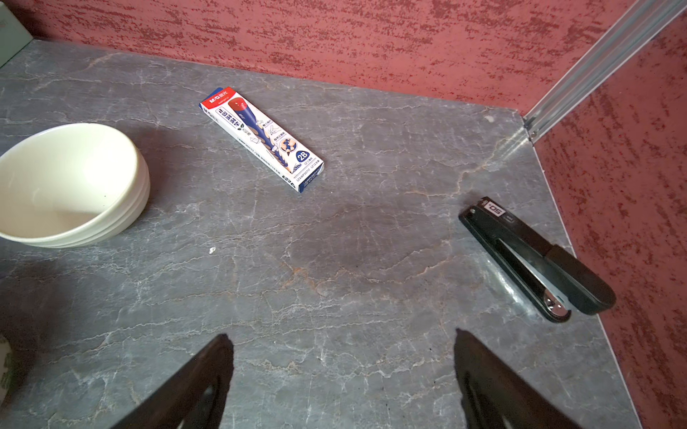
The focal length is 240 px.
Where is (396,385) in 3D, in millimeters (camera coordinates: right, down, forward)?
(55, 155, 228)

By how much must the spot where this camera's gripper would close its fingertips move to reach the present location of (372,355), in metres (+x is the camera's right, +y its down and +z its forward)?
(0.032, 0.082, 0.141)

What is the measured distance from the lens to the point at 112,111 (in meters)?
0.321

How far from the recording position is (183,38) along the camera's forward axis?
0.379m

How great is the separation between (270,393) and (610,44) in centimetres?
57.7

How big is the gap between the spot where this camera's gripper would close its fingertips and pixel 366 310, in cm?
16.7

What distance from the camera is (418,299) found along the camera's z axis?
26.4 centimetres

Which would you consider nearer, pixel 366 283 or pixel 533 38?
pixel 366 283

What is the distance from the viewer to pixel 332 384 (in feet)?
0.726

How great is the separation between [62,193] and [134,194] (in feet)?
0.315

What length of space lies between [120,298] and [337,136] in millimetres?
299

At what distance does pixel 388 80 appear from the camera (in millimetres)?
416

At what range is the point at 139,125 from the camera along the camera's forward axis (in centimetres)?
31.6

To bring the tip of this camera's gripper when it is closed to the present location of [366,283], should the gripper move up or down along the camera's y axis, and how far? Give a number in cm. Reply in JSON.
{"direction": "down", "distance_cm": 2.5}

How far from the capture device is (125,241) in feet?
0.831

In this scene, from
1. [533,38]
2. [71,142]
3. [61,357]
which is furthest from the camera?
[533,38]

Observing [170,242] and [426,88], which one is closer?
[170,242]

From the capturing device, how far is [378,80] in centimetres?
41.7

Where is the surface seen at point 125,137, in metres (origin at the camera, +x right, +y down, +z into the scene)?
(-0.209, -0.066, 0.234)

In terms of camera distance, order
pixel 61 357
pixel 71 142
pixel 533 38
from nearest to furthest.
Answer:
1. pixel 61 357
2. pixel 71 142
3. pixel 533 38

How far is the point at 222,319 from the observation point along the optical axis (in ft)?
0.764

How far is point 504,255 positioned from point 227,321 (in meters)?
0.318

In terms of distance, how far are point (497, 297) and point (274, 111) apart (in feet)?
1.206

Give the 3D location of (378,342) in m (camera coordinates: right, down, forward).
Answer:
(0.040, 0.123, 0.241)

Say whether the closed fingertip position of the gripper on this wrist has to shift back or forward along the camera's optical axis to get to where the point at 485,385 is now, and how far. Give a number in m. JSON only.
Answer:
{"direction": "back", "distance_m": 0.020}

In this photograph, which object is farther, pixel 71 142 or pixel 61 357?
pixel 71 142

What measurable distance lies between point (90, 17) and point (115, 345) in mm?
447
